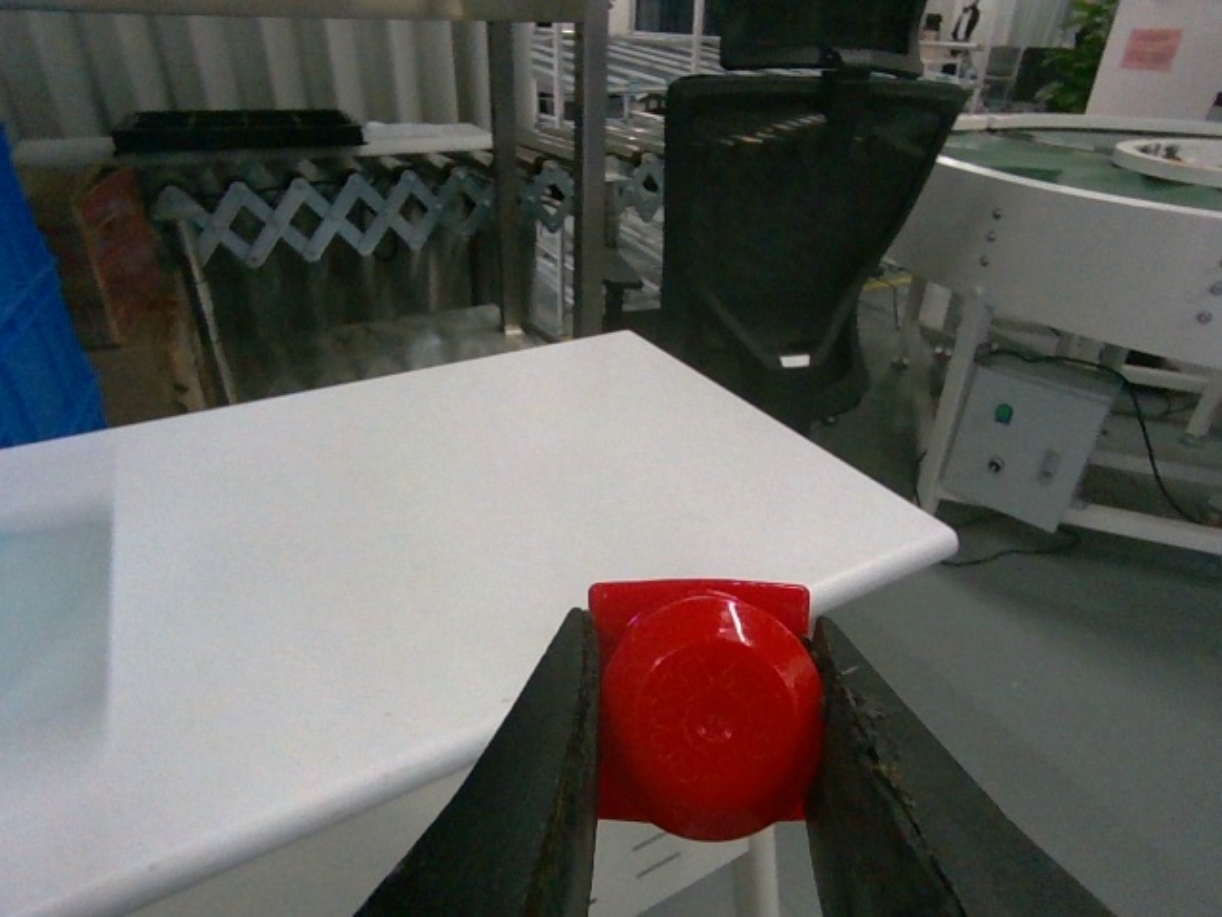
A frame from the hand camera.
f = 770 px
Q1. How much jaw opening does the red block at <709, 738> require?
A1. 2.5 cm

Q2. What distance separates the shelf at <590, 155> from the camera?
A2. 113.8 cm

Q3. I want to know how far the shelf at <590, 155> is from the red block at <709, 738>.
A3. 117.0 cm

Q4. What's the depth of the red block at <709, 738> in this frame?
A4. 8.5 cm

